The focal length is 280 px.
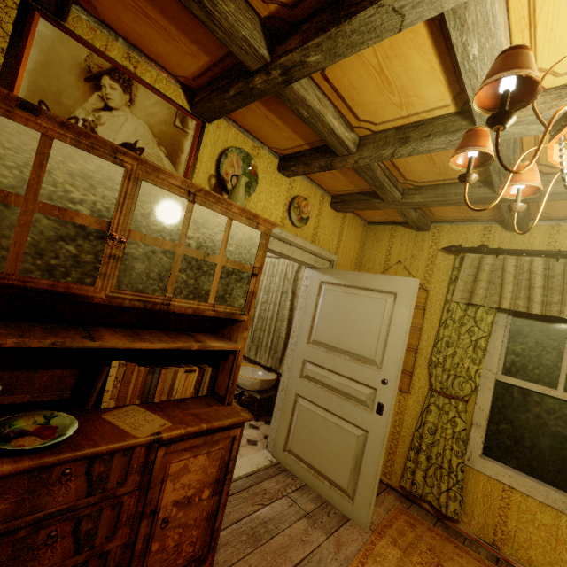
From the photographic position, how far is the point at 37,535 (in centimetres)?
108

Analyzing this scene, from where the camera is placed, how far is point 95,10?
142 cm

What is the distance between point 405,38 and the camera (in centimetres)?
122

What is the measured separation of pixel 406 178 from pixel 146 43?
202cm

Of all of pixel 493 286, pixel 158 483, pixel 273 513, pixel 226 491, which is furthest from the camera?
pixel 493 286

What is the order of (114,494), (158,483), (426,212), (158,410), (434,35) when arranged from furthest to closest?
(426,212)
(158,410)
(158,483)
(114,494)
(434,35)

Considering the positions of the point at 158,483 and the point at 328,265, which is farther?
the point at 328,265

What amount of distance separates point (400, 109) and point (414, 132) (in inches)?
6.5

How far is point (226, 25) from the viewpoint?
1.22 m

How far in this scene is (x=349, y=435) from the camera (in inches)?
99.0

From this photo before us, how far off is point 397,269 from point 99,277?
3.06m

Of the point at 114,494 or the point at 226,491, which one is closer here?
the point at 114,494

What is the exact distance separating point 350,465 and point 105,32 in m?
3.43

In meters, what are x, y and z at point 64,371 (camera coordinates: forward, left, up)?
(1.48, 1.15, -0.46)

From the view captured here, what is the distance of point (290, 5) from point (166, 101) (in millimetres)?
943

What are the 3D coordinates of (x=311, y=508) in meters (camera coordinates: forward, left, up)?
(2.44, -0.24, -1.94)

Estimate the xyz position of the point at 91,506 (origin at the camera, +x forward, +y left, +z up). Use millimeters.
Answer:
(1197, 810, -941)

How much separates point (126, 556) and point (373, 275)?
2.46 metres

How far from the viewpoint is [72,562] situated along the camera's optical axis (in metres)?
1.17

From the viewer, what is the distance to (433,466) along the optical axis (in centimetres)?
271

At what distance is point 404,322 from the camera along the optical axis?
93.7 inches

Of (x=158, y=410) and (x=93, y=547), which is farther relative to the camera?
(x=158, y=410)

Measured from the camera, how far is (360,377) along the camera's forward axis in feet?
8.36
